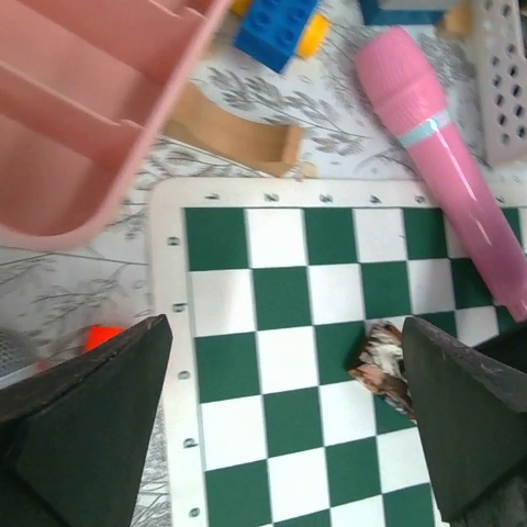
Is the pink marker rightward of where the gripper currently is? Yes.
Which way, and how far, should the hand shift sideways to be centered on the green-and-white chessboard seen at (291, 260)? 4 mm right.
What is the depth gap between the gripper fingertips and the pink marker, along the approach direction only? 193 mm.
